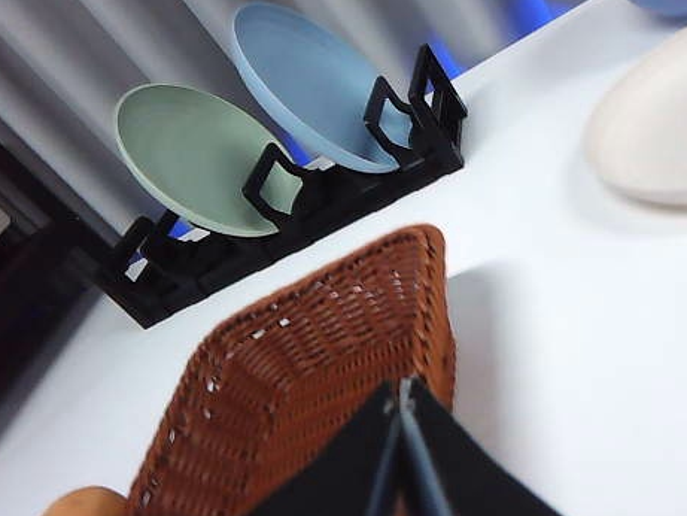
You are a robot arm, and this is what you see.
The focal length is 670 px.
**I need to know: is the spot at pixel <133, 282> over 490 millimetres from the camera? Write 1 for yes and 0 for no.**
1

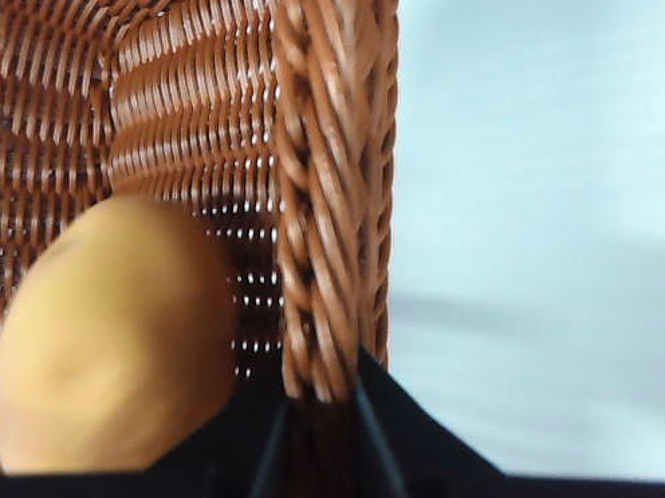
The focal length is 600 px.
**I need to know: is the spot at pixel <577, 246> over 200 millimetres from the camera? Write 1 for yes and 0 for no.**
1

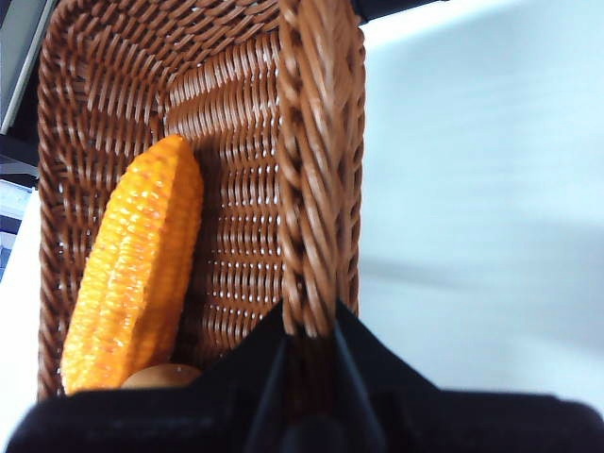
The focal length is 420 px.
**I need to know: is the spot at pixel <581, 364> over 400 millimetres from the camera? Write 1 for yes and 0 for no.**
0

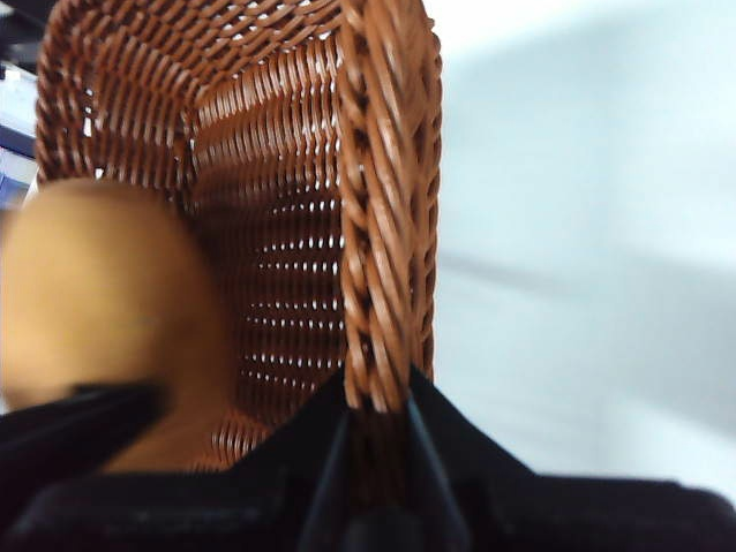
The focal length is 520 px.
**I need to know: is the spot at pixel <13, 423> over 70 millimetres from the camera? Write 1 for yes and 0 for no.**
1

